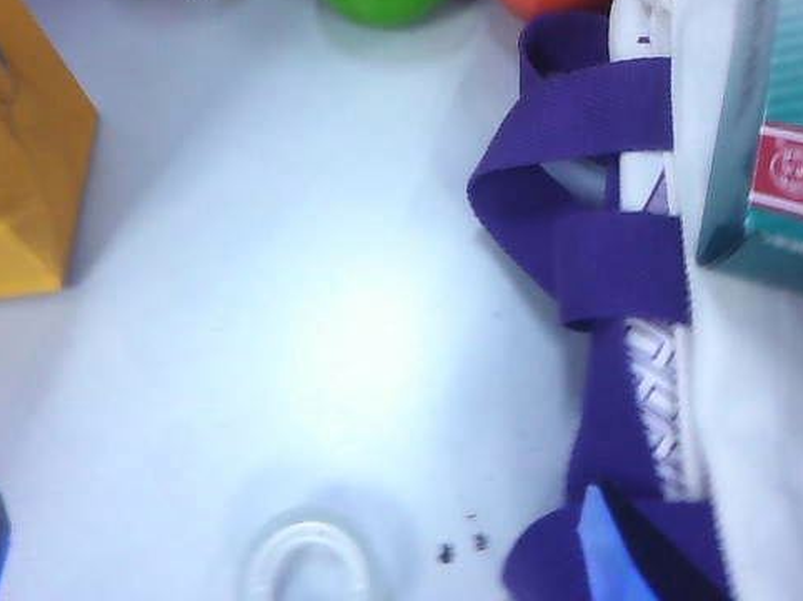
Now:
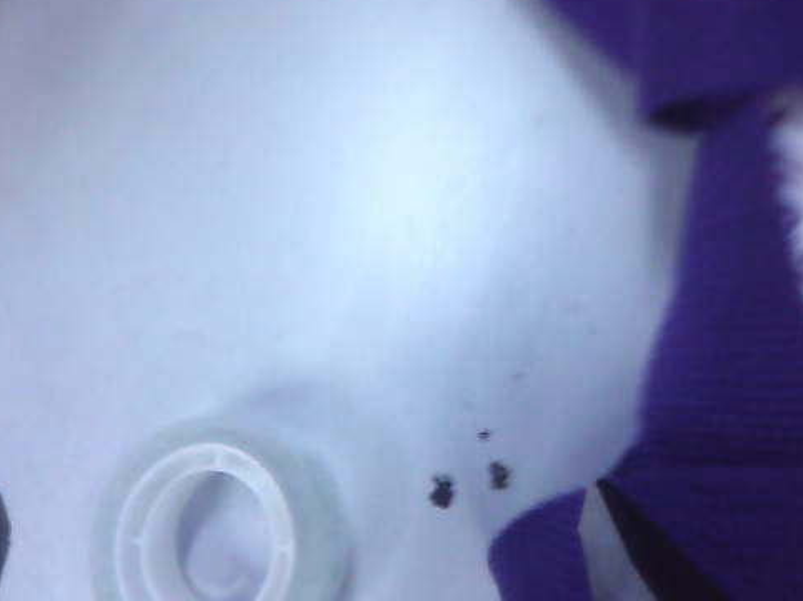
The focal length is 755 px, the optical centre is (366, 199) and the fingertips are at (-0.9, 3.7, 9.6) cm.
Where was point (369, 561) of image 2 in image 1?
[402, 599]
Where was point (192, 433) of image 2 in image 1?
[294, 517]
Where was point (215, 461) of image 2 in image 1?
[309, 535]
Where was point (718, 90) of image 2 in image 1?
[600, 314]
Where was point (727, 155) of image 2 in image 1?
[605, 346]
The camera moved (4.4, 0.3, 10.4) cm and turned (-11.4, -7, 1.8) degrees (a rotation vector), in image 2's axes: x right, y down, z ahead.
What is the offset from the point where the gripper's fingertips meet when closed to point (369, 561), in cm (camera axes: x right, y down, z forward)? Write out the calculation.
Match in image 1: (402, 599)
Lens distortion: small
With the camera's turn undone = (402, 599) rotated by (11.4, 7, -1.8) degrees = (499, 424)
Disparity in y = 424 - 561 = -137 px
Pixels from centre = 424 - 199 = 225 px
Depth = (focal length · move down - pixels from centre · move ahead) / disparity = (755 · 0.3 - 225 · 10.4) / (-137) = (226.5 - 2340) / (-137) = -2113.5 / (-137) = 15.4 cm
Right of the camera = (x - centre x) · depth / focal length = (369 - 366) · 15.4 / 755 = 0.1 cm
Down from the camera = (y - centre y) · depth / focal length = (561 - 199) · 15.4 / 755 = 7.4 cm
Offset = (right, down, depth) - fingertips = (0.1, 7.4, 15.4) - (-0.9, 3.7, 9.6) = (1.0, 3.7, 5.8) cm
Between the fingers? no
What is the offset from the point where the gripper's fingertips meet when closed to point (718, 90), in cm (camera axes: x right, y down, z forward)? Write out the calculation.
Match in image 1: (600, 314)
Lens distortion: too large to triangulate
Estimated depth ≈ 11.1 cm
Right of the camera = (x - centre x) · depth / focal length = (718 - 366) · 11.1 / 755 = 5.2 cm
Down from the camera = (y - centre y) · depth / focal length = (90 - 199) · 11.1 / 755 = -1.6 cm
Offset = (right, down, depth) - fingertips = (5.2, -1.6, 11.1) - (-0.9, 3.7, 9.6) = (6.1, -5.3, 1.5) cm
Between the fingers? no
